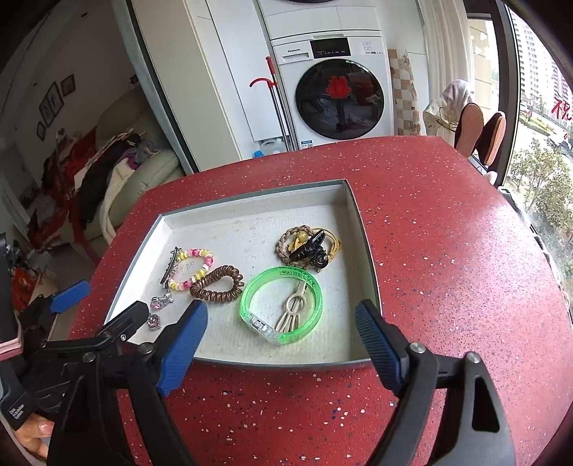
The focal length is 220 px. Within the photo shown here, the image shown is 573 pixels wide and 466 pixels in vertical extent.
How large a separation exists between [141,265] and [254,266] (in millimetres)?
173

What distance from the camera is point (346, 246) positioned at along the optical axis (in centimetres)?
22.9

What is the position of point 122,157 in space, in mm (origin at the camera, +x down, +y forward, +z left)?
(-482, 911, 867)

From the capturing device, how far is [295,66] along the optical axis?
0.856 meters

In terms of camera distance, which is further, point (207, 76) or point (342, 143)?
point (207, 76)

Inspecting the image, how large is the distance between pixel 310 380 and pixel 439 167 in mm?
374

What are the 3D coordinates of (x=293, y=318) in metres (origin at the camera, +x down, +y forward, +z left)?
(0.064, 0.185, -0.012)

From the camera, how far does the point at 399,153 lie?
340mm

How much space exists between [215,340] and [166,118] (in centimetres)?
112.3

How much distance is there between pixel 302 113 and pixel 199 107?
55.8 centimetres

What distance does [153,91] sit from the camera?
75.1cm

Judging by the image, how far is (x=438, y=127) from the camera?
2.214ft

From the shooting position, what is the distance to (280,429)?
0.126 meters

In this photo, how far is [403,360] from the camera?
0.063 metres

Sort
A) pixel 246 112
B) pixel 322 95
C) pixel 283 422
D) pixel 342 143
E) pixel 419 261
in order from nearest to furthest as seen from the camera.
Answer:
pixel 283 422, pixel 419 261, pixel 342 143, pixel 322 95, pixel 246 112

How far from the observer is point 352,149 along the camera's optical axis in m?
0.382

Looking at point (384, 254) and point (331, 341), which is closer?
point (331, 341)

